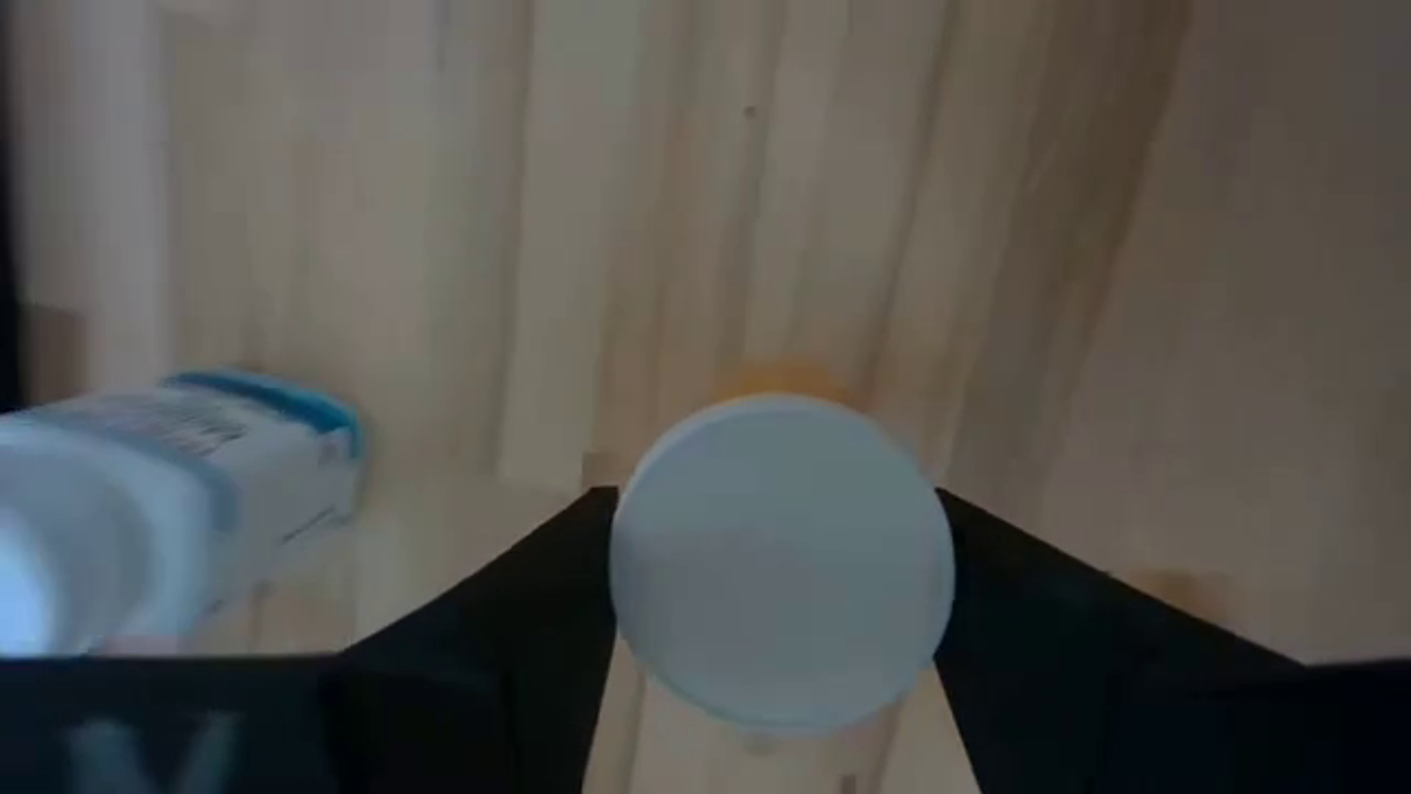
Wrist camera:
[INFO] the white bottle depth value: 13 centimetres.
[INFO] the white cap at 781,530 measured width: 4 centimetres.
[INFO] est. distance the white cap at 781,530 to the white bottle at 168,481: 12 centimetres.
